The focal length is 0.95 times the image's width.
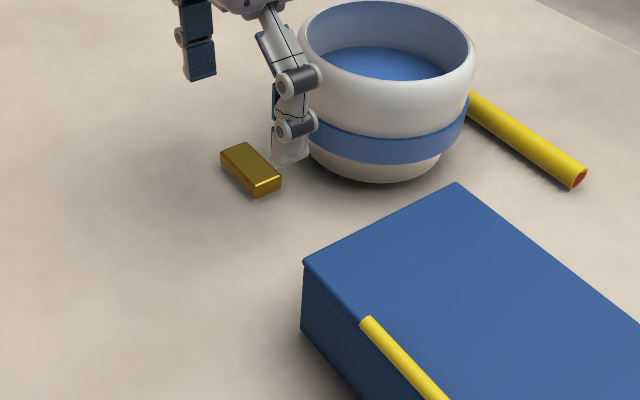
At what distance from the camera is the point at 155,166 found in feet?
1.571

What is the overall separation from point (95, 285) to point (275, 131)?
0.152 m

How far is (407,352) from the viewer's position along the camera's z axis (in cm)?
29.3

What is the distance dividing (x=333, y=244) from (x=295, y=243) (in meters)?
0.091

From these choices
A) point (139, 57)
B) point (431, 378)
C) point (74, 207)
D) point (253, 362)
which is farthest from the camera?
point (139, 57)

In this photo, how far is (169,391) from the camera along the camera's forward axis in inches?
13.46

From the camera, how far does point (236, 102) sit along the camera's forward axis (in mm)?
548

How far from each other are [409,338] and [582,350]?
0.281 ft

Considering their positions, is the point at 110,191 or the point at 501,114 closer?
the point at 110,191

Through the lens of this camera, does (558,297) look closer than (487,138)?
Yes

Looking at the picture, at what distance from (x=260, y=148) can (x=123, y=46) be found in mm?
209

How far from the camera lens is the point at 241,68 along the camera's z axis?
590 mm

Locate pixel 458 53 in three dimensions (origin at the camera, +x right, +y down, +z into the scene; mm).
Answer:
(109, -115, 481)

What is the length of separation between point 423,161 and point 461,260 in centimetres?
14.1

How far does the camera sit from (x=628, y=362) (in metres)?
0.298

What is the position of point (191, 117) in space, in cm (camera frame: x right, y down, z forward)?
(-11.1, -7.1, 52.8)

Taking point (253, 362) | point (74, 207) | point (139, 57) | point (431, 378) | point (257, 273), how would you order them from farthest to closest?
1. point (139, 57)
2. point (74, 207)
3. point (257, 273)
4. point (253, 362)
5. point (431, 378)

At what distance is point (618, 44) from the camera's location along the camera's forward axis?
672 mm

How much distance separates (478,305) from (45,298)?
10.30 inches

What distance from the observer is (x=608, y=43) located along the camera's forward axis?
2.205ft

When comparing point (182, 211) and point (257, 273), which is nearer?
point (257, 273)

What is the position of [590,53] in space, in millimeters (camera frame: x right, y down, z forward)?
(288, -156, 653)

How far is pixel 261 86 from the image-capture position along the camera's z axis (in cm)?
56.9
